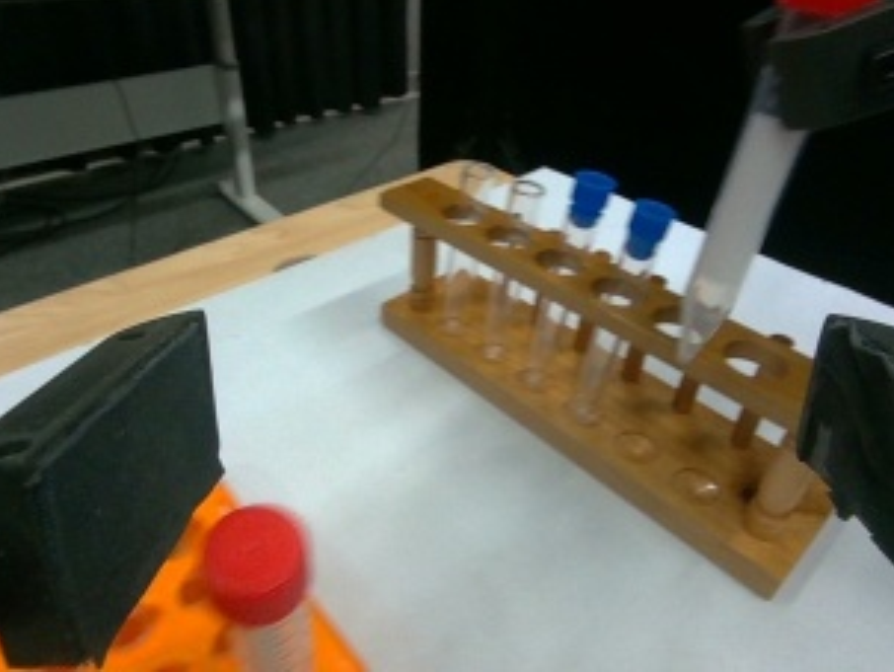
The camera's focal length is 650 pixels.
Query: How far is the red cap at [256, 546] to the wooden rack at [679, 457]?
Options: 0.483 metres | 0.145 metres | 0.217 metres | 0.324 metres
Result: 0.217 metres
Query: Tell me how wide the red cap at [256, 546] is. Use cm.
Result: 1.9 centimetres.
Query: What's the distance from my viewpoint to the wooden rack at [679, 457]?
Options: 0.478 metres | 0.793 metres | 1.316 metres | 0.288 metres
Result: 0.288 metres
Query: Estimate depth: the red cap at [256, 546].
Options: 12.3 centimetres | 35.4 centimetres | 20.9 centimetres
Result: 12.3 centimetres
